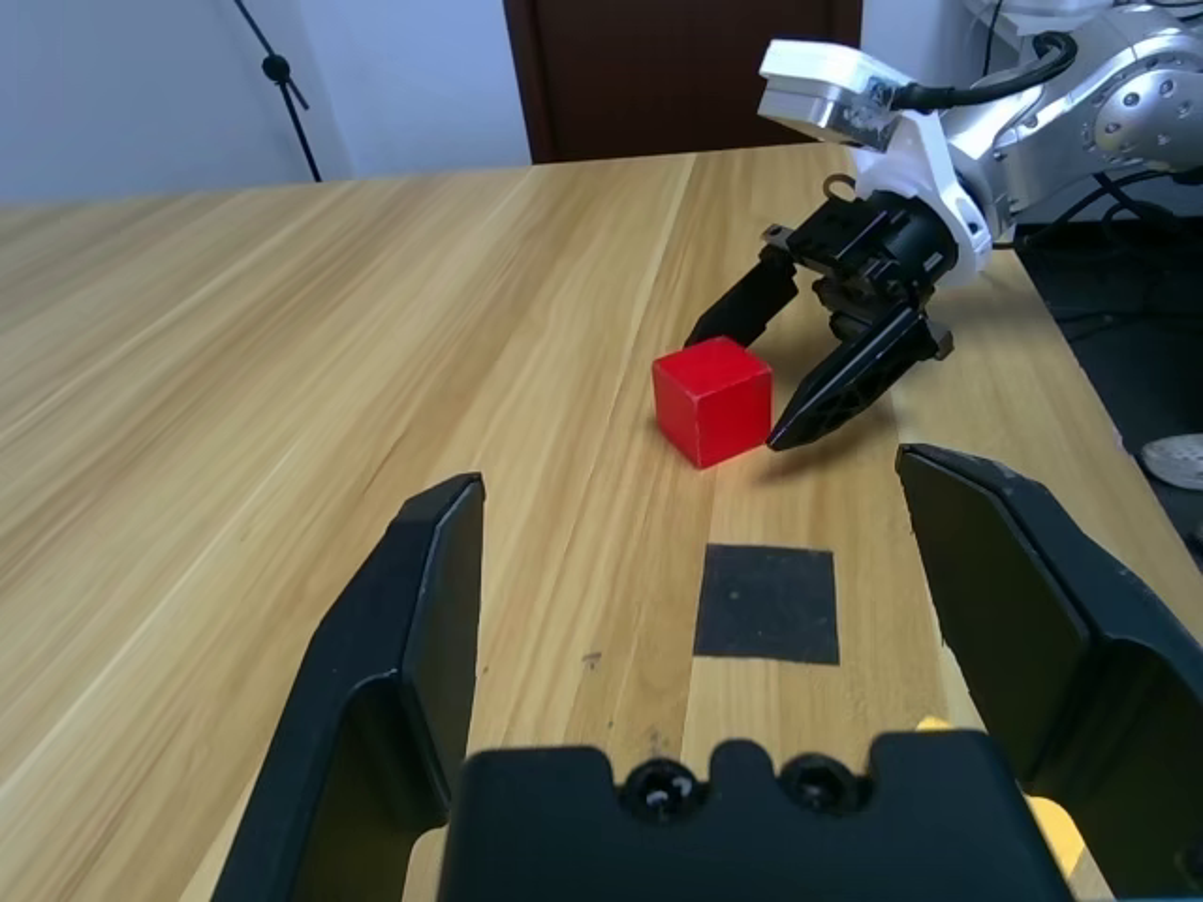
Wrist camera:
the red block seen at column 711, row 386 - width = 56 mm
